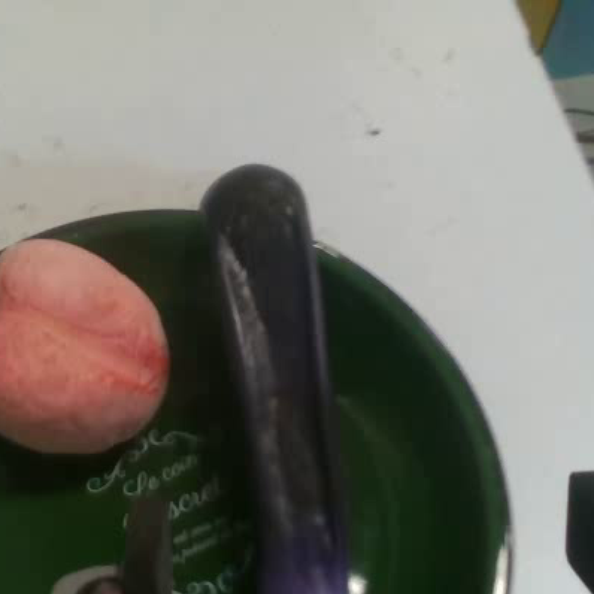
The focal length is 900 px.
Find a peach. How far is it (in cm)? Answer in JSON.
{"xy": [63, 366], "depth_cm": 29.1}
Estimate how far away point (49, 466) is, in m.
0.323
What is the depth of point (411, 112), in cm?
40.8
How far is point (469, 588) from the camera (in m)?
0.282
